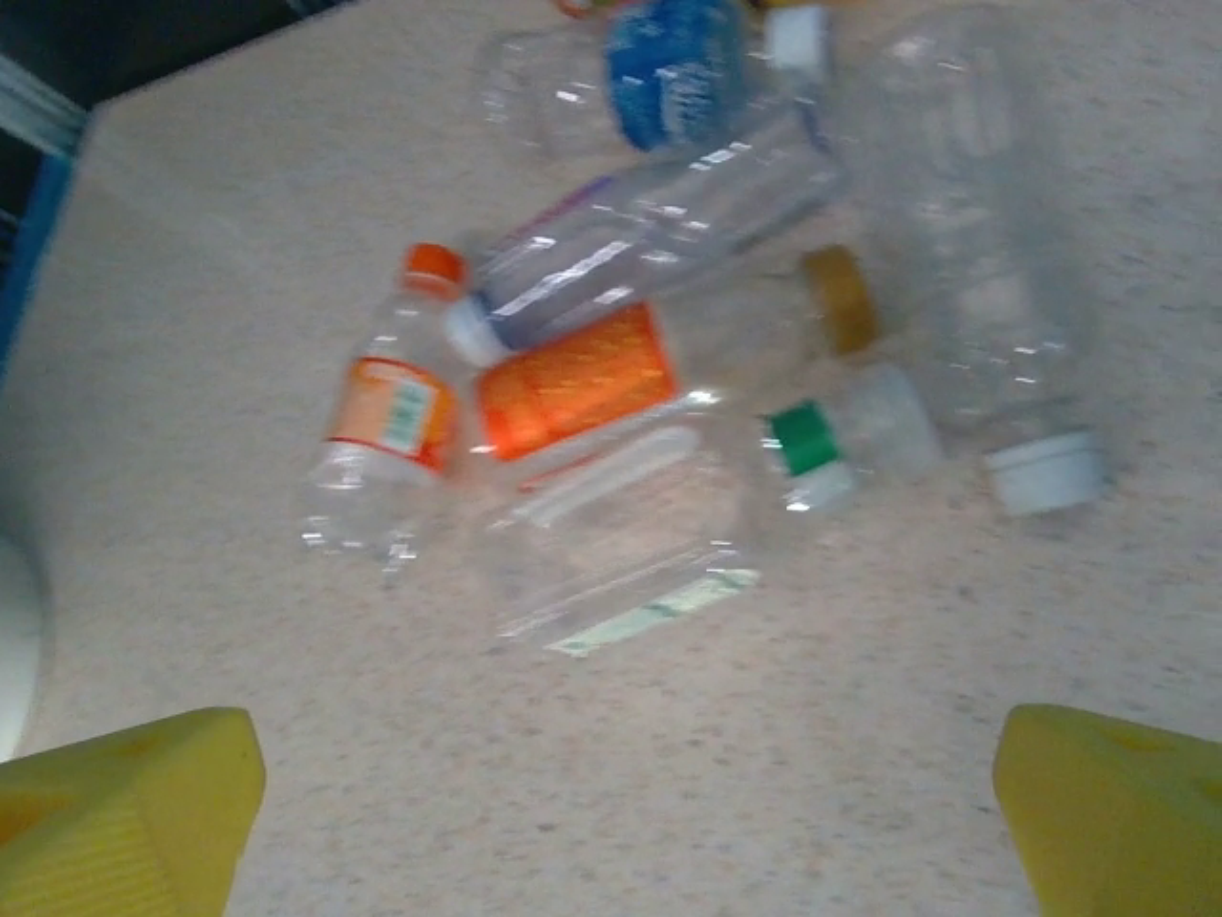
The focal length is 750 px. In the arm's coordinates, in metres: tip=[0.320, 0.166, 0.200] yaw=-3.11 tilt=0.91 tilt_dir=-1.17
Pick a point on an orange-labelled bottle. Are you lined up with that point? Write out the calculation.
Orange-labelled bottle: at (573, 379)
Spot straight below the gripper: (858, 748)
Gap right in the picture ≈ -0.076 m
Gap up in the picture ≈ 0.128 m
Picture right, in the arm's axes = (cos(yaw), sin(yaw)) = (cos(-3.11), sin(-3.11)) = (-1.000, -0.032)
Picture up, in the arm's axes = (-sin(yaw), cos(yaw)) = (0.032, -1.000)
Move = gap right × picture right + gap up × picture up = -0.076 × (-1.000, -0.032) + 0.128 × (0.032, -1.000) = (0.080, -0.126) m
Goal = tip + move = (0.320, 0.166) + (0.080, -0.126) = (0.400, 0.040) m
Length of the move = √(0.080² + (-0.126)²) = 0.149 m
Lined up (within 0.02 m)? 0.149 ≥ 0.02, so no
